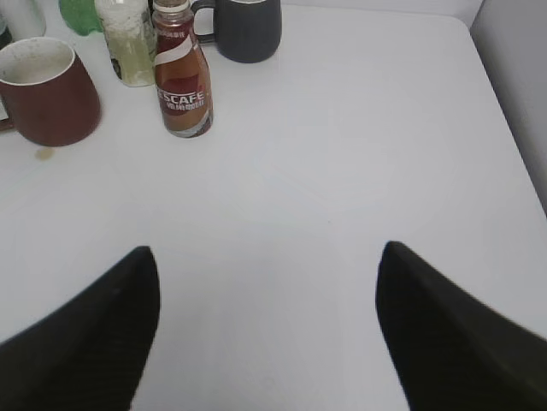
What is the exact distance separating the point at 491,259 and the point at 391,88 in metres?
0.24

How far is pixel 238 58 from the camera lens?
1.768 feet

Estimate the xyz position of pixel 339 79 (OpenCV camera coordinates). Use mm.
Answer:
(82, -140, 533)

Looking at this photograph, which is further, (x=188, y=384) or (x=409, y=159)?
(x=409, y=159)

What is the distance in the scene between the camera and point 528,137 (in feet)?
1.62

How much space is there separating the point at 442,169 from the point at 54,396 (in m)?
0.44

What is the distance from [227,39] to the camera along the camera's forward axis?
522 mm

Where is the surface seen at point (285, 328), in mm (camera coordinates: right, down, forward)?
(9, 112, 340)

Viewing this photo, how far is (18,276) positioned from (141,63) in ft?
0.85

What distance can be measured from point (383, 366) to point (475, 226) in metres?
0.17

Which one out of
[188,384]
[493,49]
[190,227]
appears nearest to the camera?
[188,384]

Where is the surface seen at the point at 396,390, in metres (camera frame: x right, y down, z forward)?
(0.090, 0.150, 0.316)

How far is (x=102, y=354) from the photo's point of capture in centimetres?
8.1

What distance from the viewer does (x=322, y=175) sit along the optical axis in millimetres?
437

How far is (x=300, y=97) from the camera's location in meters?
0.51

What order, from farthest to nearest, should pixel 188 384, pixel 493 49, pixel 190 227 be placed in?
pixel 493 49 > pixel 190 227 > pixel 188 384

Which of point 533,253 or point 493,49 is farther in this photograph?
point 493,49

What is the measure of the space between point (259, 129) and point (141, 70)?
0.510ft

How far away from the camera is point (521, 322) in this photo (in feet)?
1.16

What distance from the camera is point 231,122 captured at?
47.8 cm

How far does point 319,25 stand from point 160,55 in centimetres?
29.3

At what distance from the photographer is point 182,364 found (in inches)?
12.62
